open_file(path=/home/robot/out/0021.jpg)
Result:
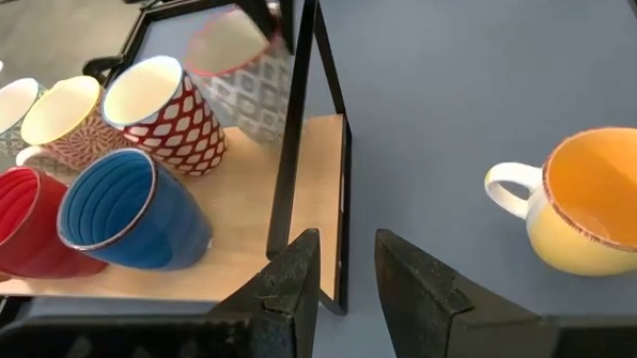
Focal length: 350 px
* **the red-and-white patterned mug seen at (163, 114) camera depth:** 293 mm.
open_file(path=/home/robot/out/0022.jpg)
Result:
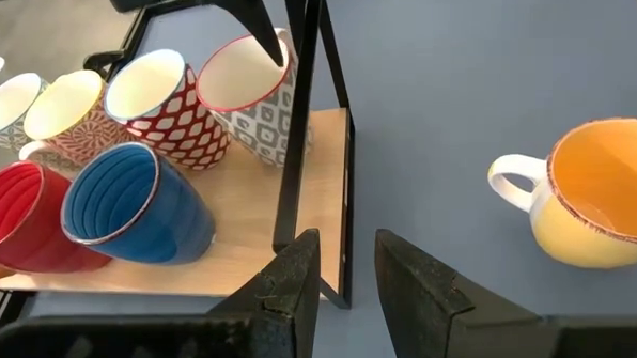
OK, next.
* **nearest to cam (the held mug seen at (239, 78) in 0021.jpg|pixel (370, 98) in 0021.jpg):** The held mug seen at (239, 78) in 0021.jpg.
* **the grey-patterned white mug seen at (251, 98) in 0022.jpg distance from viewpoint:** 275 mm.
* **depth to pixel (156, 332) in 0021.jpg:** 35 mm.
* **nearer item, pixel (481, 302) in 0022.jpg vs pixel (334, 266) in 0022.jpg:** Pixel (481, 302) in 0022.jpg.
